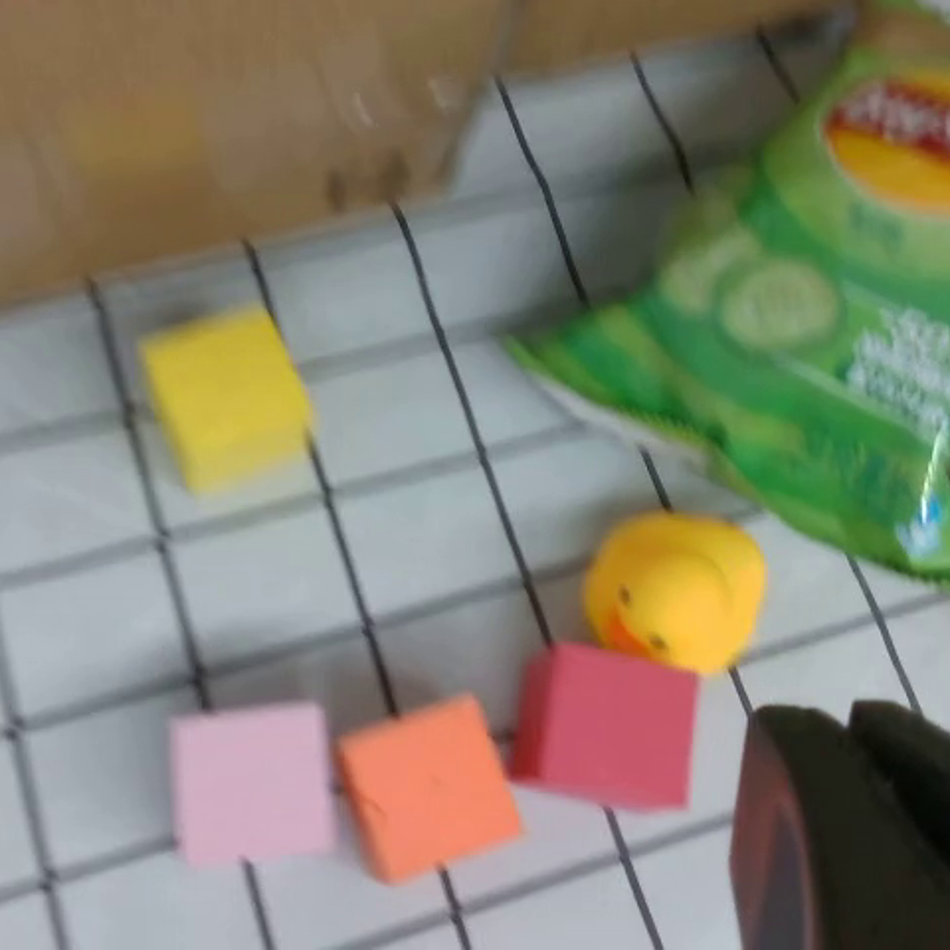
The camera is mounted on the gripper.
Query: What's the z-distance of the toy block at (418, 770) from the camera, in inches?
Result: Roughly 11.9 inches from the viewpoint.
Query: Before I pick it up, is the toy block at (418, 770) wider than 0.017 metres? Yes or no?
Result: yes
